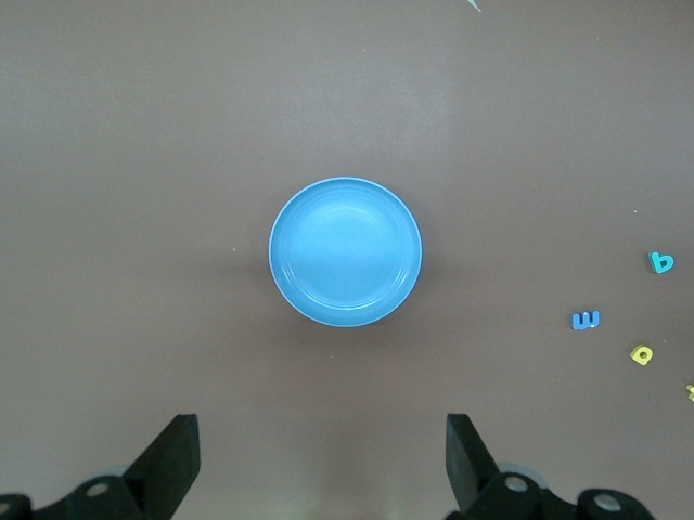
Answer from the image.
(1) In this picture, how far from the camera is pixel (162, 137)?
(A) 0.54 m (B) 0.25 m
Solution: A
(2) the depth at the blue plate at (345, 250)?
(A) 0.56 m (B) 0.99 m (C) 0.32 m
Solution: A
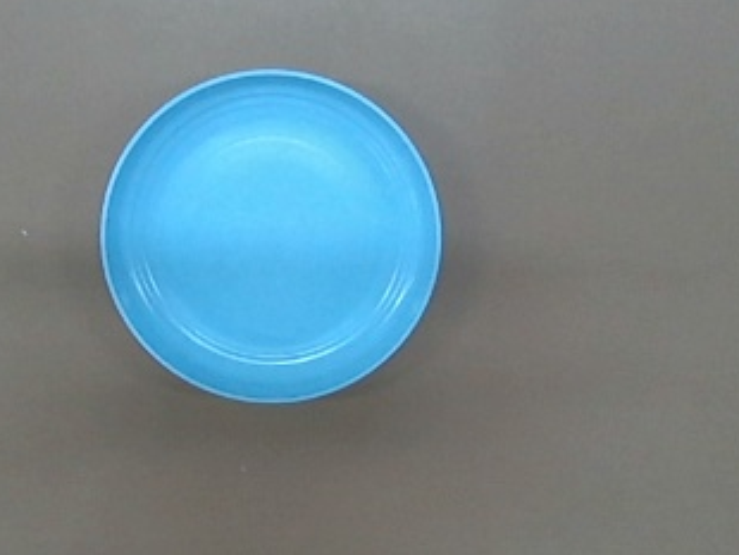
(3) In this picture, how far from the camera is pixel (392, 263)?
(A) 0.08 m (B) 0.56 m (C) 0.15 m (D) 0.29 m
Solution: B
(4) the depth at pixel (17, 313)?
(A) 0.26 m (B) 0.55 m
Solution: B
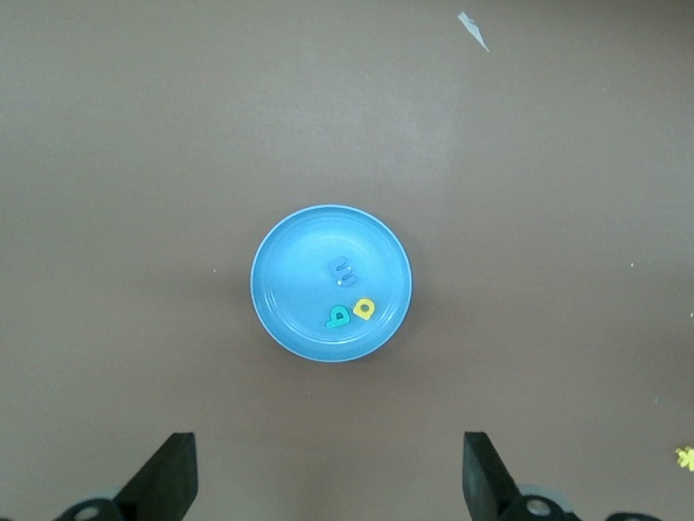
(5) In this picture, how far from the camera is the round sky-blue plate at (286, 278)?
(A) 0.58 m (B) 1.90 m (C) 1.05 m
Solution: A
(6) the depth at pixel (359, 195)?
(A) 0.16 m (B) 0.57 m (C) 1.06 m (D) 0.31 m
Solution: B
